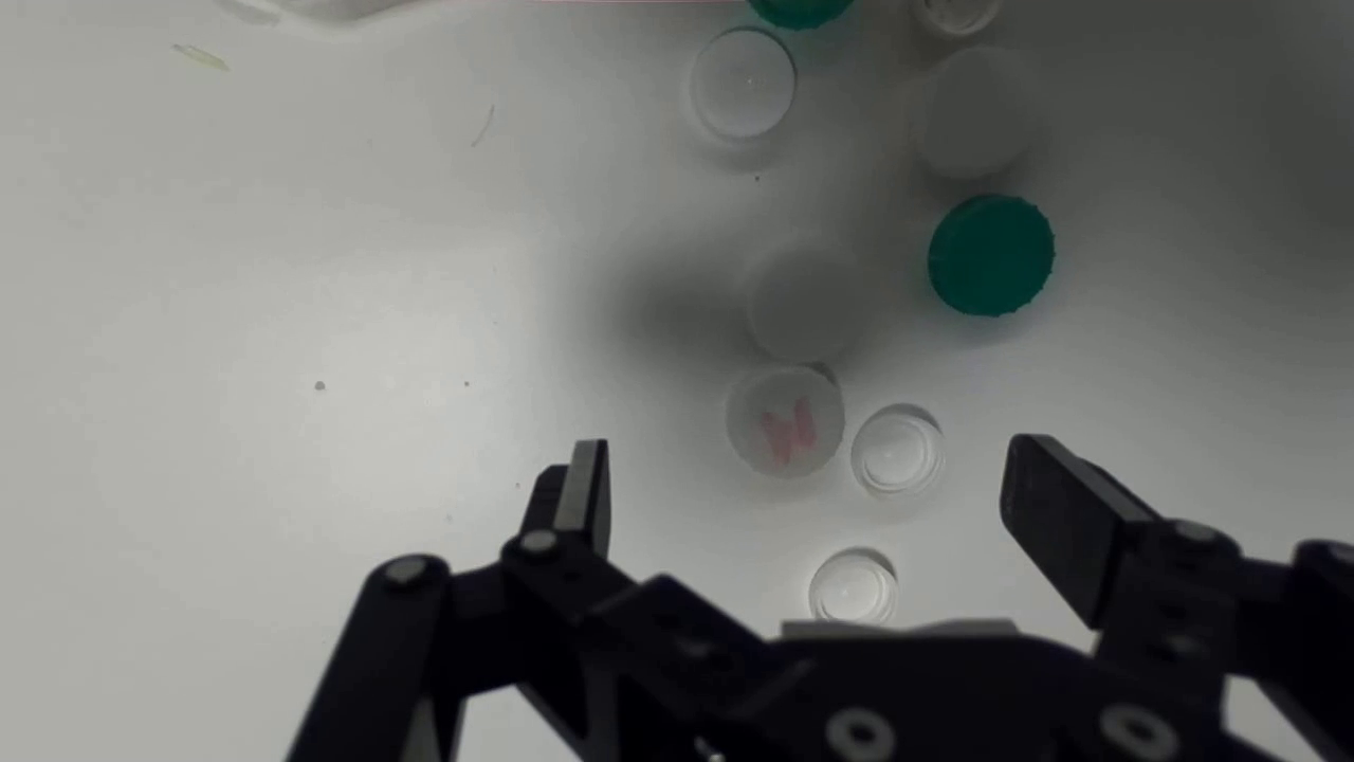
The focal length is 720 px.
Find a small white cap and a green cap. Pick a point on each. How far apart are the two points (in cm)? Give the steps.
Small white cap: pixel (897, 453), depth ≈ 25.7 cm
Green cap: pixel (992, 256), depth ≈ 23.8 cm
Gap across the image ≈ 7.1 cm
Depth gap = 25.7 - 23.8 = 1.9 cm
Total distance = √(gap across the image² + depth gap²) = √(7.1² + 1.9²) = 7.3 cm
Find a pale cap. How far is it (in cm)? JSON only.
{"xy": [806, 302], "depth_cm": 24.1}
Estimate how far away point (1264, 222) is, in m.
0.255
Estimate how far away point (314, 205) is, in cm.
21.8
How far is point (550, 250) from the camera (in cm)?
22.9
